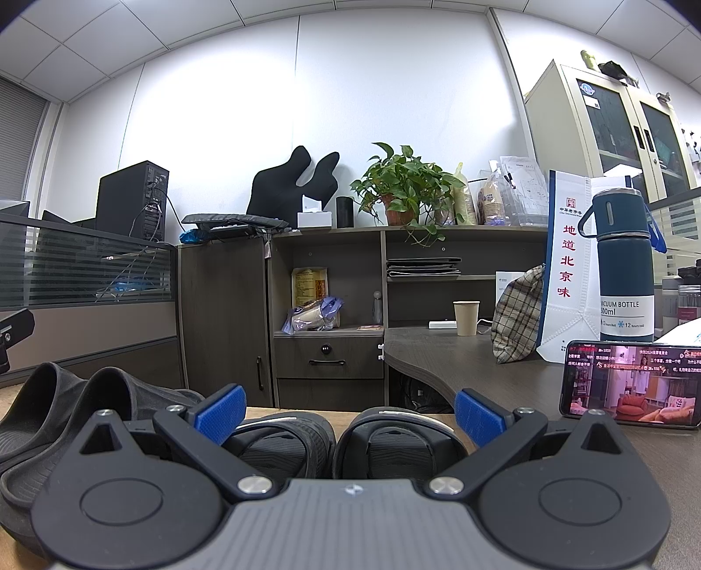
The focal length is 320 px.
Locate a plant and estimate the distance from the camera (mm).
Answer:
[403, 189], 1031 mm

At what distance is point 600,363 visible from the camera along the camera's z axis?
244mm

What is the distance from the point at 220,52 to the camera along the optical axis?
1.452 metres

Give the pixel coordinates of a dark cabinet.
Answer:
[224,320]

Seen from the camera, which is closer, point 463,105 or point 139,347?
point 139,347

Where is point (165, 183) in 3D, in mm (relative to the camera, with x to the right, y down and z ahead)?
(-933, -636, 1351)

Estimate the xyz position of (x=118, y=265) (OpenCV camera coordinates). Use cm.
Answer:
(-76.8, -15.0, 87.0)

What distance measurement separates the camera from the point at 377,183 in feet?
3.623

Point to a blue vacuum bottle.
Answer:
[622,268]

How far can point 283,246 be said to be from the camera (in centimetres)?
127.1

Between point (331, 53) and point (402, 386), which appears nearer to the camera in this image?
point (402, 386)

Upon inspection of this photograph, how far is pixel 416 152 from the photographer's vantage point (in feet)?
4.604

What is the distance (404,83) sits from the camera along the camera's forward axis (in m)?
1.382

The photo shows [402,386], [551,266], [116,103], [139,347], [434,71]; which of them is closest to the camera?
[551,266]

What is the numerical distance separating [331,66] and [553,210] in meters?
1.584

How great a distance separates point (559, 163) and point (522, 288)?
3.174 feet

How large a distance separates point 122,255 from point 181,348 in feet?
1.548

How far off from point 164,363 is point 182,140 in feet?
4.174

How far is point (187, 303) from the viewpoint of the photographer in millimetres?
1190

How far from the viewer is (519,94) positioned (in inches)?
50.38

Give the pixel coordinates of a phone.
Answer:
[631, 384]
